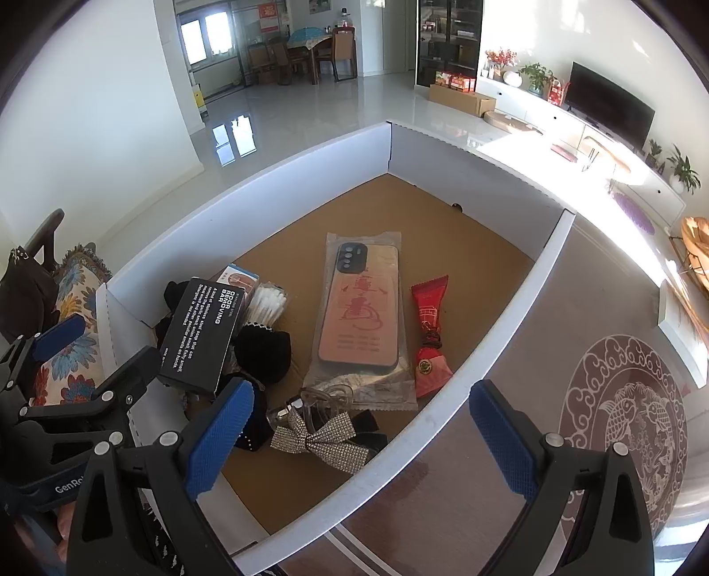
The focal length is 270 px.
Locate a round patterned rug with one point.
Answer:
(629, 425)

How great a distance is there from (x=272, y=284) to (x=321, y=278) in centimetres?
5.8

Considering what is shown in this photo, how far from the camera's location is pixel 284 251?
1.122 feet

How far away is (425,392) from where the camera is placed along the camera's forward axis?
0.229 metres

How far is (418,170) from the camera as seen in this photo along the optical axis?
0.387 m

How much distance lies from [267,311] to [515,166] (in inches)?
74.60

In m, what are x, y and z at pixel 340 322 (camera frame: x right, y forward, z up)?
(-0.017, 0.260, -0.017)

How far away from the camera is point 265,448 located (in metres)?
0.218

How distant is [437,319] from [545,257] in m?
0.121

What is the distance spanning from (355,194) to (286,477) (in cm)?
38.9

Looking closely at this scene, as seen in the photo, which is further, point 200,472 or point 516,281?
point 516,281

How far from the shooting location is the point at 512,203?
298 mm

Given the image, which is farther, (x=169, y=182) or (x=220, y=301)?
(x=169, y=182)

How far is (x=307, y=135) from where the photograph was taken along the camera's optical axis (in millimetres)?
1798

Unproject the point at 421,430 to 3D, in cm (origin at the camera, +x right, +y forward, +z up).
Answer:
(3.5, 13.7, -6.9)

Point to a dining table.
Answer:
(311, 42)

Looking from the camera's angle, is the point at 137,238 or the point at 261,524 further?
the point at 137,238

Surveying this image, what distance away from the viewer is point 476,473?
19.8cm

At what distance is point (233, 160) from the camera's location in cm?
163.9
